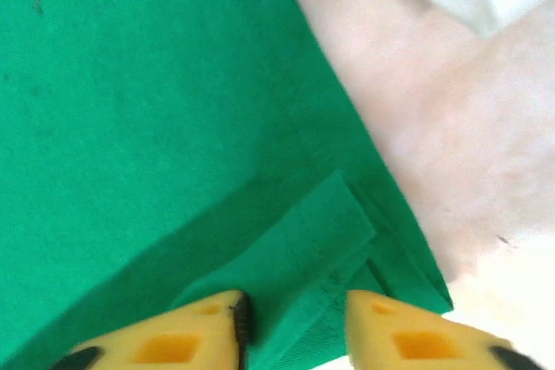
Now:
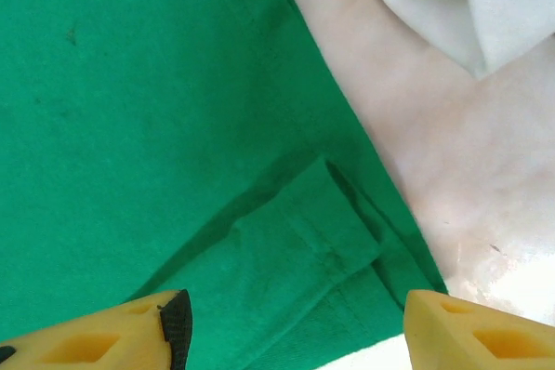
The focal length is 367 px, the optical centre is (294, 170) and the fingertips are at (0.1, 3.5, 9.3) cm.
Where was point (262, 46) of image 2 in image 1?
[242, 14]
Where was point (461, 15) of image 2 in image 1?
out of view
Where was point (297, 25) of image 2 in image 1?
out of view
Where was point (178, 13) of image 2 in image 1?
out of view
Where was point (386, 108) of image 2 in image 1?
[381, 81]
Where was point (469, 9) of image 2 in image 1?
out of view
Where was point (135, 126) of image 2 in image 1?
[107, 104]
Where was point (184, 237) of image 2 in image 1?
[160, 225]
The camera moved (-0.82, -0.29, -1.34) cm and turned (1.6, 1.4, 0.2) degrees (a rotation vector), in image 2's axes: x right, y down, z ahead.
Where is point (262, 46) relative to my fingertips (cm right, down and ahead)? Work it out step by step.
In image 1: (242, 14)
Lens distortion: small
Corrected for the turn = (242, 14) rotated by (-1.6, -1.4, -0.2) degrees = (233, 26)
Disparity in x = 233 - 262 = -29 px
Pixels from centre = 233 - 294 = -61 px
Depth = (focal length * move right - pixels from centre * move ahead) / disparity = (367 * (-0.82) - (-61) * (-1.34)) / (-29) = (-300.94 - 81.74) / (-29) = -382.68 / (-29) = 13.2 cm
Right of the camera = (x - centre x) * depth / focal length = (262 - 294) * 13.2 / 367 = -1.2 cm
Down from the camera = (y - centre y) * depth / focal length = (46 - 170) * 13.2 / 367 = -4.5 cm
Offset = (right, down, depth) - fingertips = (-1.2, -4.5, 13.2) - (0.1, 3.5, 9.3) = (-1.3, -8.0, 3.9) cm
Between the fingers? no
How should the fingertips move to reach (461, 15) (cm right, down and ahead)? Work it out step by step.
In image 1: out of view, so can't triangulate
Depth ~ 9.1 cm
Right of the camera = (x - centre x) * depth / focal length = (461 - 294) * 9.1 / 367 = 4.1 cm
Down from the camera = (y - centre y) * depth / focal length = (15 - 170) * 9.1 / 367 = -3.8 cm
Offset = (right, down, depth) - fingertips = (4.1, -3.8, 9.1) - (0.1, 3.5, 9.3) = (4.0, -7.3, -0.2) cm
Between the fingers? no
